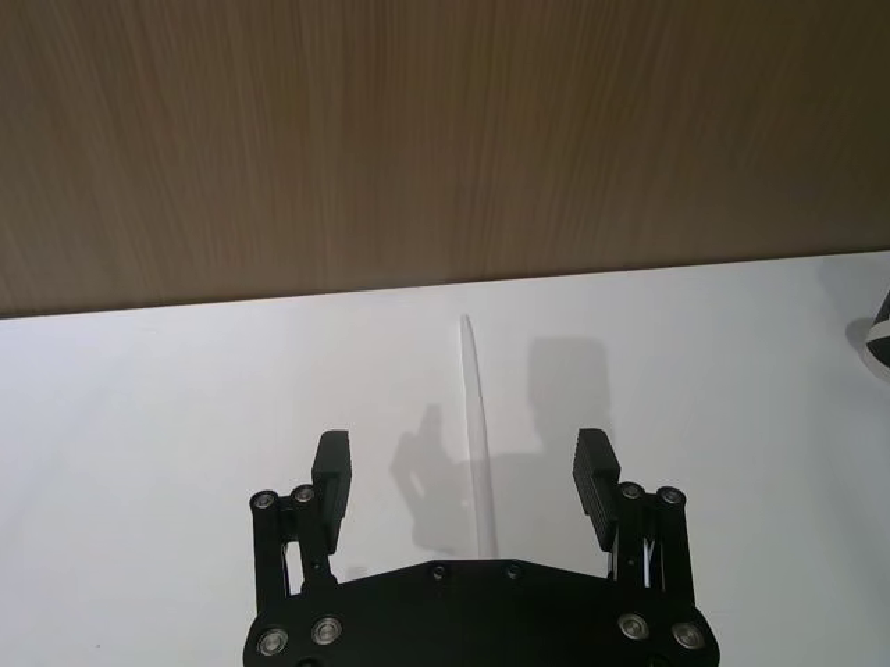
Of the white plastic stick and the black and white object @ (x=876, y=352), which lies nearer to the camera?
white plastic stick

